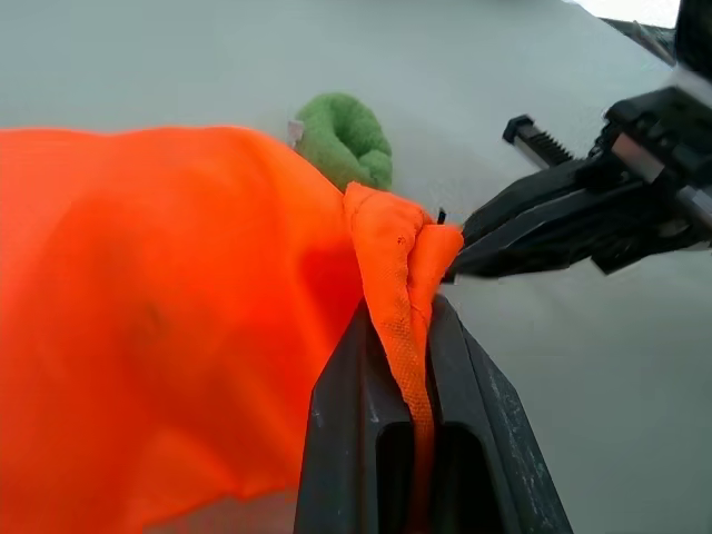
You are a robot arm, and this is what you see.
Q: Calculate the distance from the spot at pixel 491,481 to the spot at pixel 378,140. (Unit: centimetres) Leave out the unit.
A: 20.0
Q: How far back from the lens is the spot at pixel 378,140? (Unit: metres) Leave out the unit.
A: 0.232
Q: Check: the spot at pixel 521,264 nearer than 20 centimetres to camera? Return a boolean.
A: True
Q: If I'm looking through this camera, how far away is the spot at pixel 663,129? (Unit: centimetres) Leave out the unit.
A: 13.9
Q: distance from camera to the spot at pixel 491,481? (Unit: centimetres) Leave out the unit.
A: 5.6
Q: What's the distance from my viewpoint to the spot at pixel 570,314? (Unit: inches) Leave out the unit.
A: 8.6
